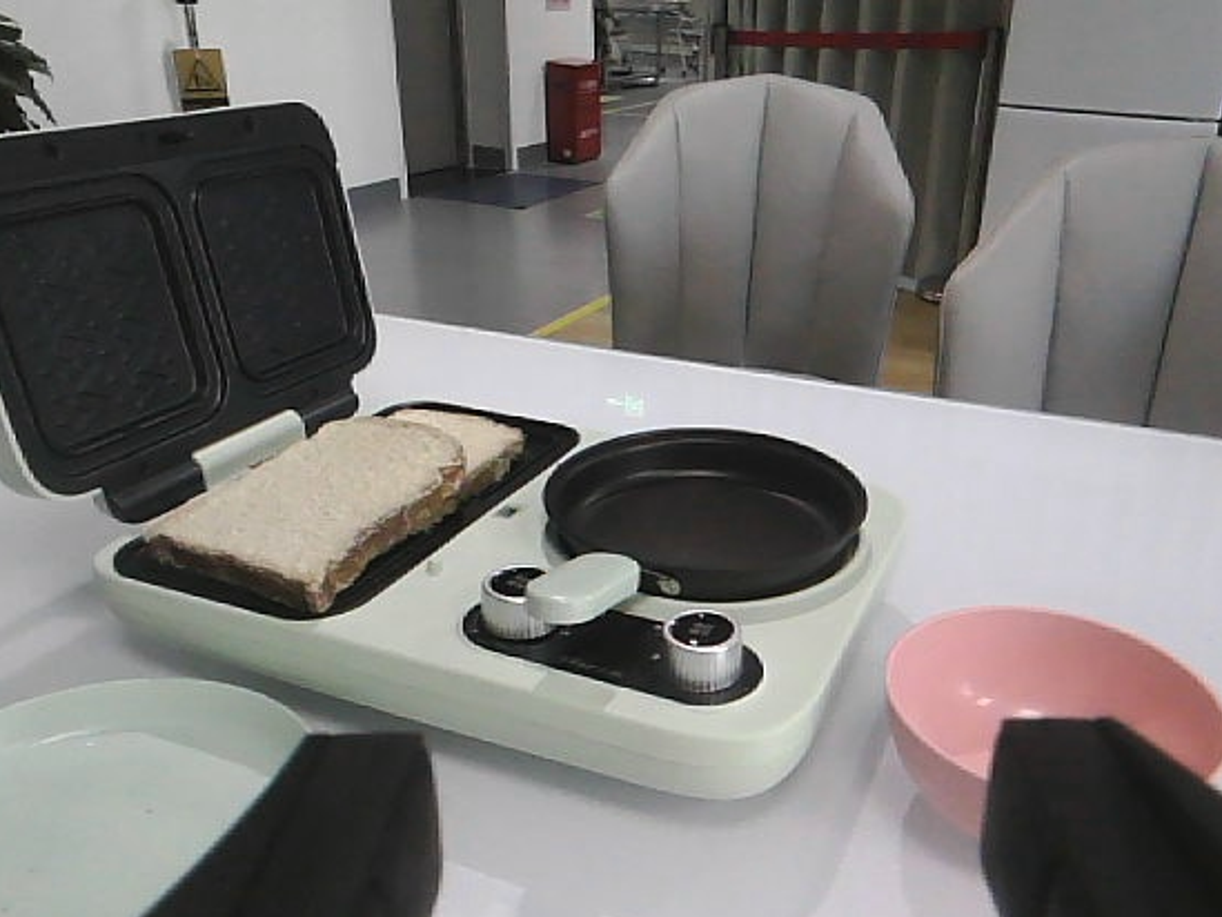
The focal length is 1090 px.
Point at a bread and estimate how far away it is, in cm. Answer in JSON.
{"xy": [294, 528], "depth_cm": 50.7}
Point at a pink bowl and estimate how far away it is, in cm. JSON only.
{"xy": [971, 668], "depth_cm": 49.0}
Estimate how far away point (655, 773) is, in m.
0.428
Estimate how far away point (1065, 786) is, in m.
0.093
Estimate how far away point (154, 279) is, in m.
0.561
